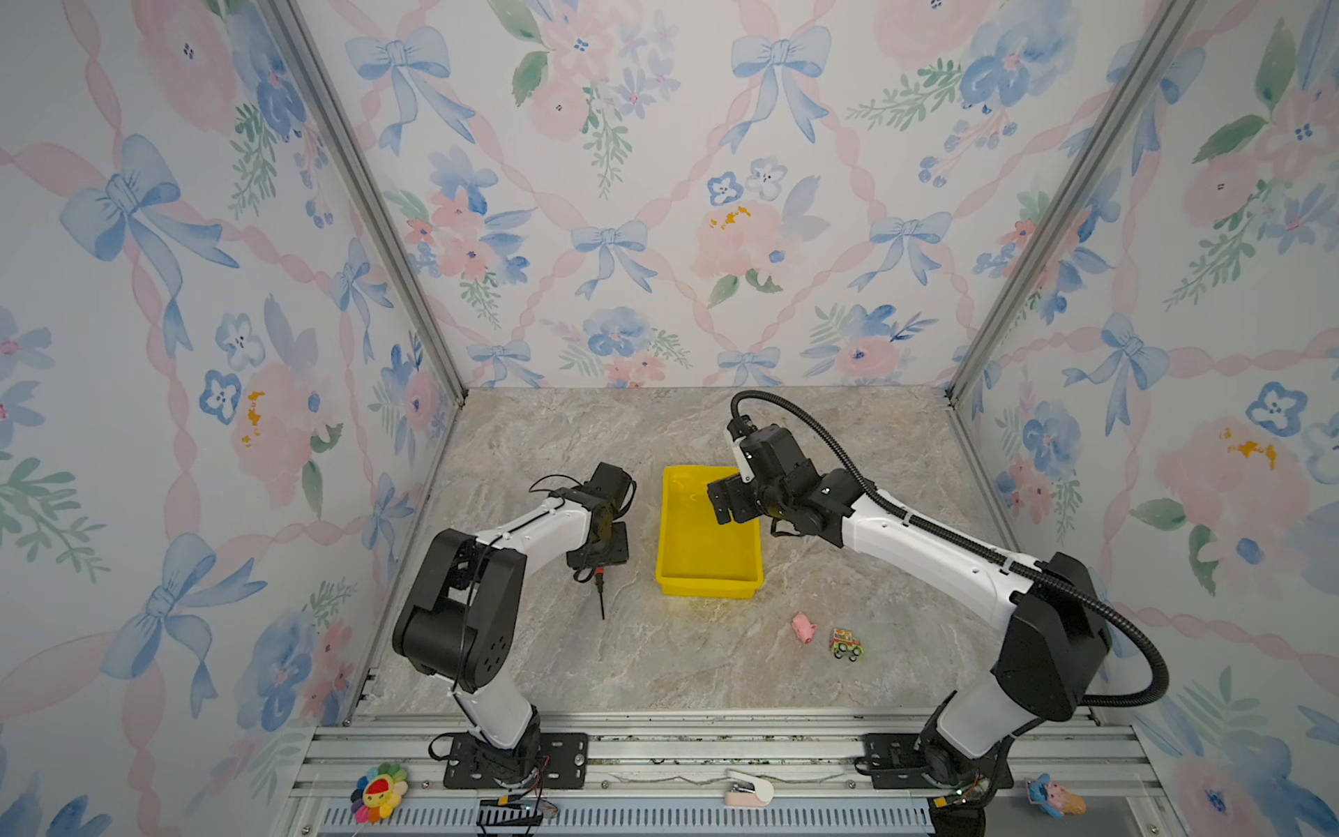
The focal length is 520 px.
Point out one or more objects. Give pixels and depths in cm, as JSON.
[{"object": "white pink clip toy", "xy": [744, 791], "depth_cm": 71.5}, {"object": "rainbow flower toy", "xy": [381, 789], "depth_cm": 72.4}, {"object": "aluminium rail frame", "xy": [648, 773], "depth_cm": 75.4}, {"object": "colourful toy car", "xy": [842, 643], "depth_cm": 84.0}, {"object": "pink pig toy", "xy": [801, 625], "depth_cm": 86.0}]
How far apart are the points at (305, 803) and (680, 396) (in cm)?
94.8
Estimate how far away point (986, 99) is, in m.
0.80
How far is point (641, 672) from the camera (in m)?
0.84
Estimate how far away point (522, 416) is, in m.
1.18
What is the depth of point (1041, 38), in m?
0.74
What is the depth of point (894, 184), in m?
0.90
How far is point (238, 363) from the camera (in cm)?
62.4
